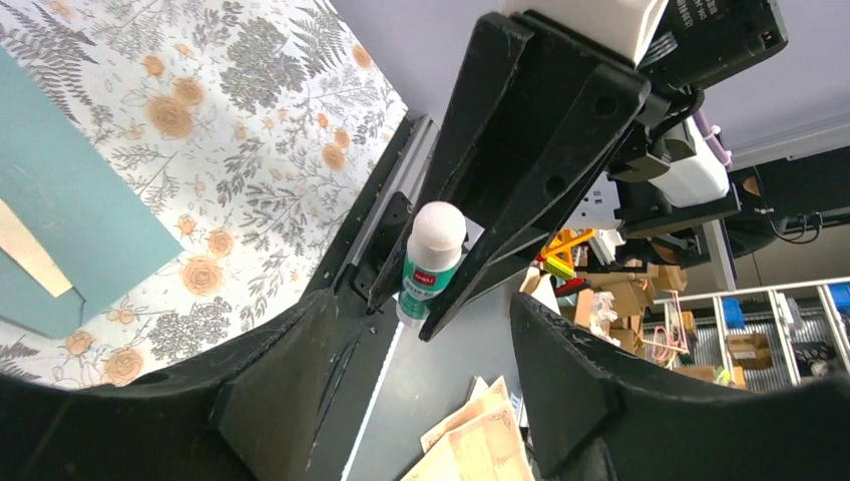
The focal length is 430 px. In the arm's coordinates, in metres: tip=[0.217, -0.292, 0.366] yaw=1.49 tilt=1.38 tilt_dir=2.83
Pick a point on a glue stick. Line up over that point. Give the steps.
Glue stick: at (435, 243)
Where the gripper would land: (100, 371)
Offset right in the image ≈ -0.009 m (measured parallel to the ground, though from here the point appears right of the landing spot)
Offset up in the image ≈ 0.014 m
Image right, in the arm's axes = (cos(yaw), sin(yaw)) = (cos(1.49), sin(1.49)) = (0.081, 0.997)
Image up, in the arm's axes = (-sin(yaw), cos(yaw)) = (-0.997, 0.081)
Move = offset right × image right + offset up × image up = -0.009 × (0.081, 0.997) + 0.014 × (-0.997, 0.081) = (-0.015, -0.008) m
Goal = tip + move = (0.217, -0.292) + (-0.015, -0.008) = (0.202, -0.300) m
Length of the move = √((-0.015)² + (-0.008)²) = 0.017 m
Lined up to begin with (within 0.02 m)? 0.017 < 0.02, so yes
